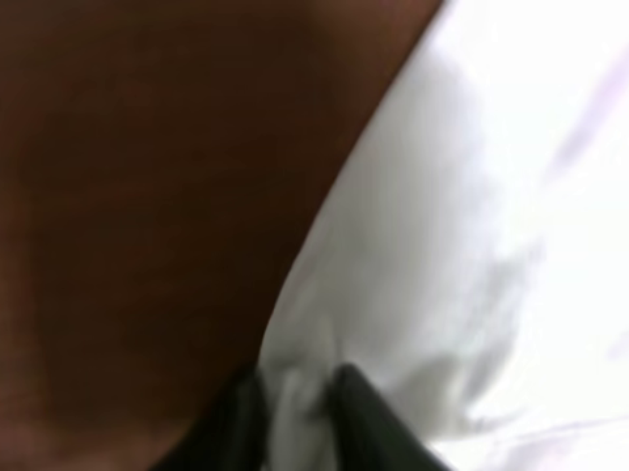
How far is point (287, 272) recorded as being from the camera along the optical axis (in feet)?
0.308

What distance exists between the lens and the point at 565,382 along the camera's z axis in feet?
0.344

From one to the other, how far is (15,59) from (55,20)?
11 millimetres

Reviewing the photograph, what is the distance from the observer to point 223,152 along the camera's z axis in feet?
0.295

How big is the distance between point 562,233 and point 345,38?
6.7 centimetres

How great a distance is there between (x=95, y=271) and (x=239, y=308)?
0.104 feet

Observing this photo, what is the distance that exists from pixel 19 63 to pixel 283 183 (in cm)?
5.9

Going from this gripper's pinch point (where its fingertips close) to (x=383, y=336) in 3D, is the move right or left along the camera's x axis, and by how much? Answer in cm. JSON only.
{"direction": "right", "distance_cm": 2.0}

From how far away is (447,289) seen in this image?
0.097m

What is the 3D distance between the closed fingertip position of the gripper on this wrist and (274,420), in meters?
0.008

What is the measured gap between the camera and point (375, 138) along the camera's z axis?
0.092 m

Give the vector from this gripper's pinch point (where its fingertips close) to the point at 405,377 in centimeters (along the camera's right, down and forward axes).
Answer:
(2.5, -0.1, 0.2)

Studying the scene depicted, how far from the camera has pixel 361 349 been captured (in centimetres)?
9.5

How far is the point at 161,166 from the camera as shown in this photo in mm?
89

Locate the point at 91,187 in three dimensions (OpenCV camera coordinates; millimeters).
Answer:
(-47, -10, 87)

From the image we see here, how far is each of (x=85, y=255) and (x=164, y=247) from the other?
17mm

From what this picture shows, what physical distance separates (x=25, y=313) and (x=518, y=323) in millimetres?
110

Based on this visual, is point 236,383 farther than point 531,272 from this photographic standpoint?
No

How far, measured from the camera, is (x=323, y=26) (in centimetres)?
9.0

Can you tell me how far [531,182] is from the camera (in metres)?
0.098

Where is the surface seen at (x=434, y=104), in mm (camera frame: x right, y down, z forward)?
(26, -28, 93)

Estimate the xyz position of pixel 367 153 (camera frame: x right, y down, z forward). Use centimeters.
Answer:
(1.1, -1.8, 9.2)
